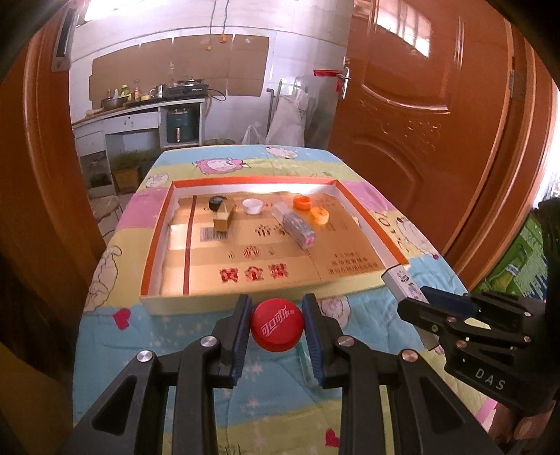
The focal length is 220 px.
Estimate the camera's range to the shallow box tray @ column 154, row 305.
The shallow box tray @ column 154, row 305 sits 16 centimeters from the camera.
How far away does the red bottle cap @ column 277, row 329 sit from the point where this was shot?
Seen from the camera, the red bottle cap @ column 277, row 329 lies at a depth of 11 centimeters.
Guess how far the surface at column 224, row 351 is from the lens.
The surface at column 224, row 351 lies at roughly 7 centimeters from the camera.
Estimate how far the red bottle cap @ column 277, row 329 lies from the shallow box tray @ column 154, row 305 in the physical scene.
The direct distance between the shallow box tray @ column 154, row 305 and the red bottle cap @ column 277, row 329 works out to 12 centimeters.
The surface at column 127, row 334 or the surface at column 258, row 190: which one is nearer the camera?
Between the surface at column 127, row 334 and the surface at column 258, row 190, the one closer to the camera is the surface at column 127, row 334.
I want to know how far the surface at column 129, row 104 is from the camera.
The surface at column 129, row 104 has a depth from the camera of 104 centimeters.
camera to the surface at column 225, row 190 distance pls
The surface at column 225, row 190 sits 35 centimeters from the camera.
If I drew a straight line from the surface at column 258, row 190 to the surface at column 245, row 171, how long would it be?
In the real scene, the surface at column 258, row 190 and the surface at column 245, row 171 are separated by 11 centimeters, point to point.
